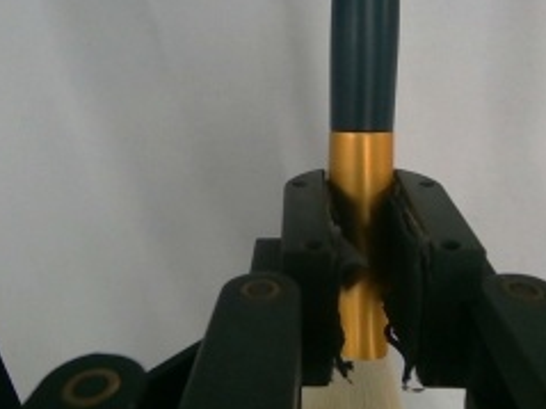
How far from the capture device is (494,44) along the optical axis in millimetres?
155

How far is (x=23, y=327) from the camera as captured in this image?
208 millimetres

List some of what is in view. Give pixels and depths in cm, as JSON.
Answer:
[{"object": "makeup brush", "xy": [364, 55], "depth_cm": 9.0}]

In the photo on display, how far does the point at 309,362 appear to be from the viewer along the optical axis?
80 mm

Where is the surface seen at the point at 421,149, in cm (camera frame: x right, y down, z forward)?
(5.1, -1.9, 16.6)

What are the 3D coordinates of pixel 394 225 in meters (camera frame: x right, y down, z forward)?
(0.023, 0.004, 0.092)

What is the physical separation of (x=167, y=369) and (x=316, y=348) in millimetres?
24

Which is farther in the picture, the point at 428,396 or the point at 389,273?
the point at 428,396

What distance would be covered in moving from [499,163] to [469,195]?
0.015m

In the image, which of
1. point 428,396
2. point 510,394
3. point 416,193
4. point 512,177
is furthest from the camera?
point 428,396

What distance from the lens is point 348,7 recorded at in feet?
0.292

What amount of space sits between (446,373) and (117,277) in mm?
146

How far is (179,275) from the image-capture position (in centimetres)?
19.2

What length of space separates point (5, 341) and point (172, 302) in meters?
0.074

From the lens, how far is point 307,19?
16.4 centimetres

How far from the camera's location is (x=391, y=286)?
0.095 metres

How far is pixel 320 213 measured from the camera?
0.090 m

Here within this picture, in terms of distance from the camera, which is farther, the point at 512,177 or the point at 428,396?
the point at 428,396
